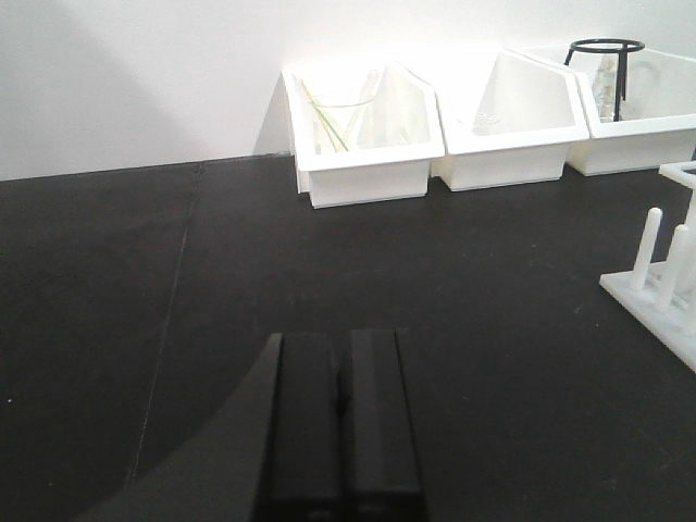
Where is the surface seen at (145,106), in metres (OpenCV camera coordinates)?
(-0.259, -0.180, 0.735)

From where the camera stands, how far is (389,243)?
0.52 meters

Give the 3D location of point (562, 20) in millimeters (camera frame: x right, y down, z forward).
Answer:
(321, -308, 763)

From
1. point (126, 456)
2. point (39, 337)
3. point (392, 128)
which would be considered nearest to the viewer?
point (126, 456)

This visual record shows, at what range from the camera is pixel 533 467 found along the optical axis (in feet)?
0.96

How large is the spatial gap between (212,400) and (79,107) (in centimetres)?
53.4

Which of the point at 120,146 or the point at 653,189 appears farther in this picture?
the point at 120,146

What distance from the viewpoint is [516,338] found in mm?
388

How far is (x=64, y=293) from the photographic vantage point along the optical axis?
48.2 cm

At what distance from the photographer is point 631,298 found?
0.41 meters

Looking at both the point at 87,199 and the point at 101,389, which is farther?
the point at 87,199

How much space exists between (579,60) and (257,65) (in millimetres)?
420

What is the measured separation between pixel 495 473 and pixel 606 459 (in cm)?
6.2

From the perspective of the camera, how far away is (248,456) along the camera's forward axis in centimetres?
7.8

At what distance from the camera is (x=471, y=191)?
62.0 centimetres

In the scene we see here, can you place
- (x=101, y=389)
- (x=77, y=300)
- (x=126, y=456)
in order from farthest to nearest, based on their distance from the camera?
(x=77, y=300)
(x=101, y=389)
(x=126, y=456)

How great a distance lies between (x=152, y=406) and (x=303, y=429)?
30.0 centimetres

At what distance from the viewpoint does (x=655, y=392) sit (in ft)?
1.10

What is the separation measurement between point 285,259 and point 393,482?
0.44 meters

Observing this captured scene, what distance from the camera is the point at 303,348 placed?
0.11 metres

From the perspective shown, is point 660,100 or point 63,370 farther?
point 660,100

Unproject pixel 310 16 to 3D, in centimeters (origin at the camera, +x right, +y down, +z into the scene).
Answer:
(-3.3, -29.2, 71.2)

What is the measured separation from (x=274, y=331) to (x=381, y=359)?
1.058 feet
